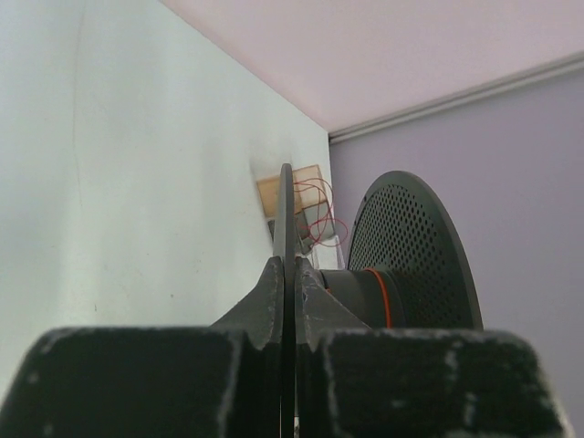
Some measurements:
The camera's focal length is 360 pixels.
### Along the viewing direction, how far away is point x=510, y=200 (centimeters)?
82.1

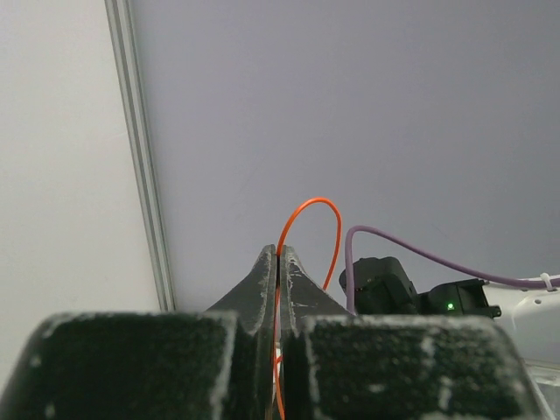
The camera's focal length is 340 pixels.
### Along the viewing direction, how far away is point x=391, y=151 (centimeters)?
61.0

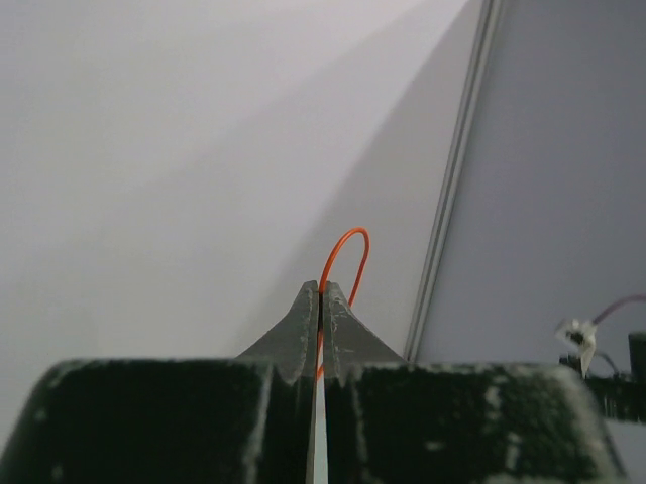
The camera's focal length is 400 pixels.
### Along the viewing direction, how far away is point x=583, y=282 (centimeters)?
74.7

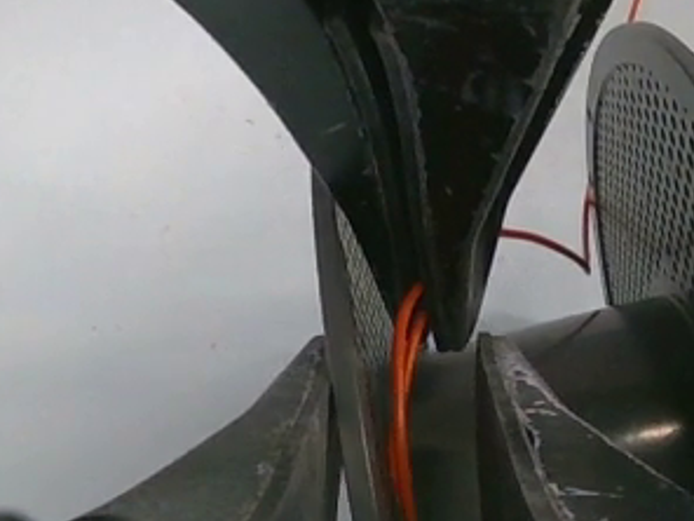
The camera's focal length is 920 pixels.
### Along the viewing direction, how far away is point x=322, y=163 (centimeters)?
13.4

